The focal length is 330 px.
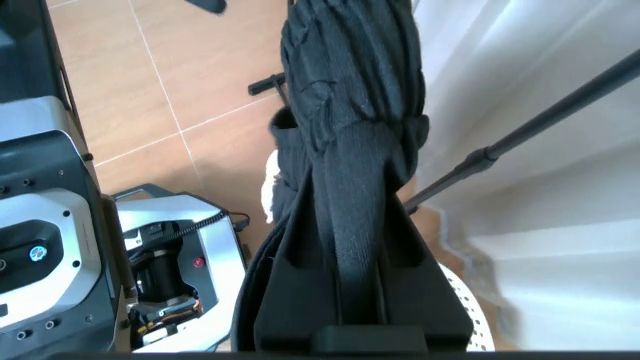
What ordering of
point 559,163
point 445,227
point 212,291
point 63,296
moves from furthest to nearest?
1. point 445,227
2. point 212,291
3. point 559,163
4. point 63,296

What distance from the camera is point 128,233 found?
100.4 cm

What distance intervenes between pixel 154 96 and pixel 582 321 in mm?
1692

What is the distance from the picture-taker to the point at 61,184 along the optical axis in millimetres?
400

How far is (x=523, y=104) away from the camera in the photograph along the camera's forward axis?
0.754 meters

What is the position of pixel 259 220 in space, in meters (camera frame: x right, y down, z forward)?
(-0.240, 0.153, 1.300)

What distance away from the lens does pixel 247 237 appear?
127.8cm

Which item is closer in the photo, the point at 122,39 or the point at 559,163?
the point at 559,163

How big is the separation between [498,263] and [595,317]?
0.334 meters

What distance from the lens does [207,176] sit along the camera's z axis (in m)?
1.327

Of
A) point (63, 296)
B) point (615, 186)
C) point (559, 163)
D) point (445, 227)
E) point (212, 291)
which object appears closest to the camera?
point (63, 296)

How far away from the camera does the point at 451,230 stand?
4.206 ft

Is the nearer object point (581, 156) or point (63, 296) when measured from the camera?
point (63, 296)

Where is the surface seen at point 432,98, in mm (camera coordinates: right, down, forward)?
(365, -271, 1025)

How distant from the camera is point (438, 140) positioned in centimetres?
115.2

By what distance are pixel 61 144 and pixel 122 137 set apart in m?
1.052

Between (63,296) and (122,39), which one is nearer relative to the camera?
(63,296)

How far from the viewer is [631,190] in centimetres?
56.6

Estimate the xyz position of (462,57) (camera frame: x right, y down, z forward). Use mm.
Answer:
(374, -327, 827)

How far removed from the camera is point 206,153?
1354 millimetres

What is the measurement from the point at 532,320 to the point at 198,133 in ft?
4.686

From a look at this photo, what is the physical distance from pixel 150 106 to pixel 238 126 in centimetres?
38.8

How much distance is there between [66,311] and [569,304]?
3.516ft
